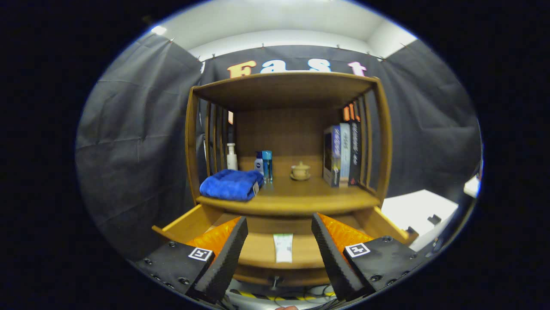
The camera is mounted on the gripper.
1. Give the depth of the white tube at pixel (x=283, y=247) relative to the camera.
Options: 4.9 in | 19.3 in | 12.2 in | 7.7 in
12.2 in
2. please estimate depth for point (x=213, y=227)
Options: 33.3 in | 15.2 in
15.2 in
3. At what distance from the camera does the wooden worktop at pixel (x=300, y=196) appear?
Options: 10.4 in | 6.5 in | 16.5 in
16.5 in
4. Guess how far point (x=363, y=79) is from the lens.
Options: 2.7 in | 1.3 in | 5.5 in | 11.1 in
11.1 in
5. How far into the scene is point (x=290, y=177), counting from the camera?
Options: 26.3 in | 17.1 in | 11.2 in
26.3 in
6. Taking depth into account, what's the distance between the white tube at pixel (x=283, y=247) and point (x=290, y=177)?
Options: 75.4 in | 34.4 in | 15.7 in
15.7 in
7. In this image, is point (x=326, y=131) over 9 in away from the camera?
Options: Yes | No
Yes
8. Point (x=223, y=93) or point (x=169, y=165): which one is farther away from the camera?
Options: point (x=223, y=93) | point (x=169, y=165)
point (x=169, y=165)
